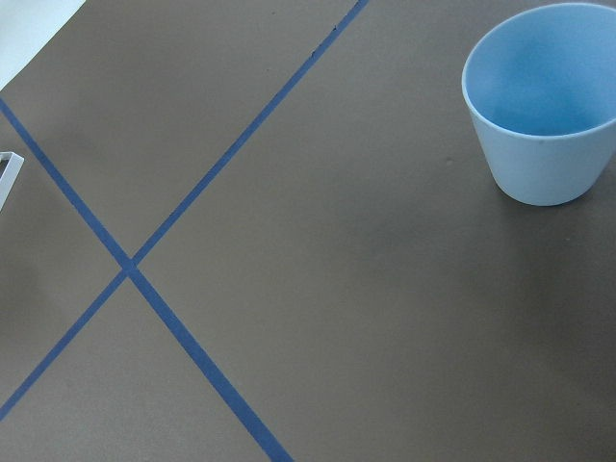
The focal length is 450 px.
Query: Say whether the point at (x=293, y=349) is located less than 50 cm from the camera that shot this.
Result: yes
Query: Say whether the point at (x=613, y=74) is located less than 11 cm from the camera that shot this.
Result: no
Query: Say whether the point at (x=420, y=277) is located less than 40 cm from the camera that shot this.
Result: yes
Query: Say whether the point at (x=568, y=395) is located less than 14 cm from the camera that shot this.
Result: no
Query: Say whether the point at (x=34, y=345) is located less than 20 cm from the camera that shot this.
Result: no
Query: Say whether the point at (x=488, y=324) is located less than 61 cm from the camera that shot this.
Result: yes
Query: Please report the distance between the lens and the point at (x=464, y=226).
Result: About 27.0 cm from the camera.
